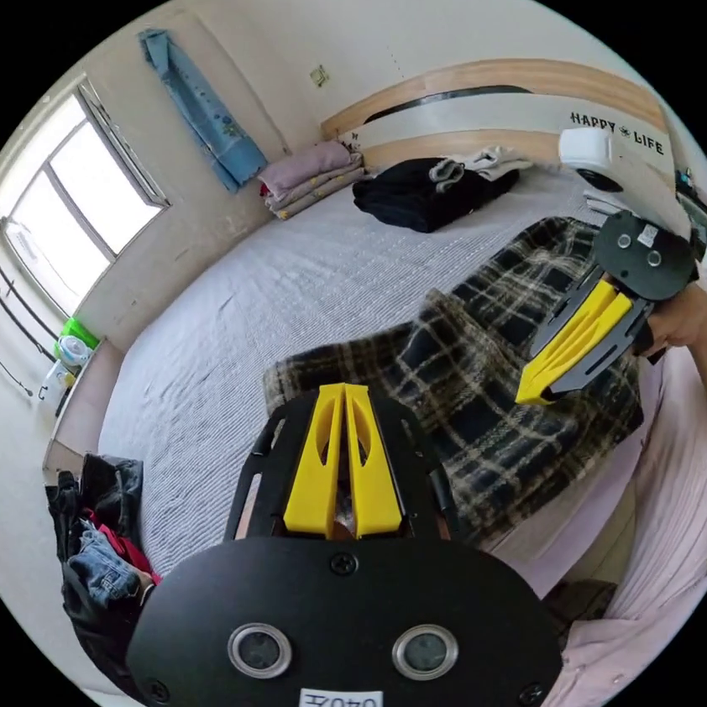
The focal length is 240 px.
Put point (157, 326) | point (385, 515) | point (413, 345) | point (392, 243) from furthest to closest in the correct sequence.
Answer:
1. point (157, 326)
2. point (392, 243)
3. point (413, 345)
4. point (385, 515)

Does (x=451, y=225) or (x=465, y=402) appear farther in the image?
(x=451, y=225)

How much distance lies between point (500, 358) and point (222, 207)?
226.0 centimetres

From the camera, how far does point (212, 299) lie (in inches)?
42.51

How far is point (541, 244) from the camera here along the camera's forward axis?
37.2 centimetres

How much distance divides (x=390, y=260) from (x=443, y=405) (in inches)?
17.72

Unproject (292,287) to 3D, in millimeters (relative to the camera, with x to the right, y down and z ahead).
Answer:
(-191, -210, 720)

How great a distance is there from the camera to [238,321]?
747 millimetres

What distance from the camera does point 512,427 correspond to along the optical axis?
0.200 m

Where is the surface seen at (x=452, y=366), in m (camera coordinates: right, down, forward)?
(0.121, 0.014, 0.275)

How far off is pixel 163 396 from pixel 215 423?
1.418ft

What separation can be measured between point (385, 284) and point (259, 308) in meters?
0.428

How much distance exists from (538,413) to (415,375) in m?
0.150

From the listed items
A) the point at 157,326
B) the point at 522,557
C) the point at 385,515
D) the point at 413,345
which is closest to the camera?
the point at 385,515

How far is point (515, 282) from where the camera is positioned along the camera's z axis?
0.336 metres

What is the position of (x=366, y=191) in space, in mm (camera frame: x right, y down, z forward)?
(46, -564, 719)

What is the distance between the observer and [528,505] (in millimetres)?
156

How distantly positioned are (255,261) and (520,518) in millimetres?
1345

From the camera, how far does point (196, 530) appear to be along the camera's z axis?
293 millimetres

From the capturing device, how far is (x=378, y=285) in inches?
21.02

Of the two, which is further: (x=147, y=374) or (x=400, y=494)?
(x=147, y=374)

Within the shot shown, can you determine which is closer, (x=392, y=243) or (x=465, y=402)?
(x=465, y=402)

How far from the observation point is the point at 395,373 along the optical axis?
0.991 ft
